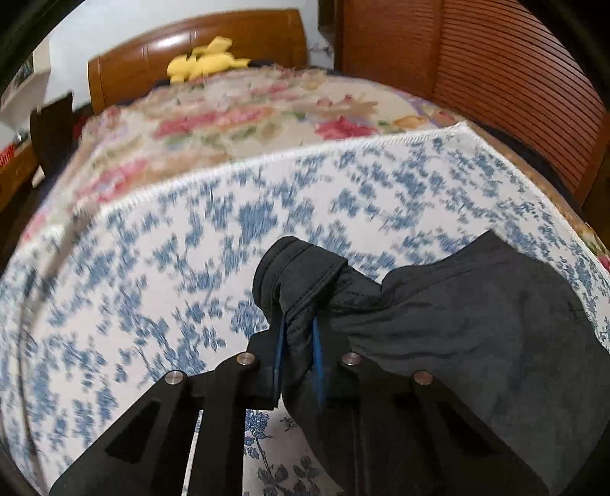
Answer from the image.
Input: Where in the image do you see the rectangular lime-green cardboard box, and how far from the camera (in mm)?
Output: Not found.
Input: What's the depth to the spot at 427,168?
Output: 339 mm.
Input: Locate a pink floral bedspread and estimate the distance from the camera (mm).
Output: 229,115, 561 mm
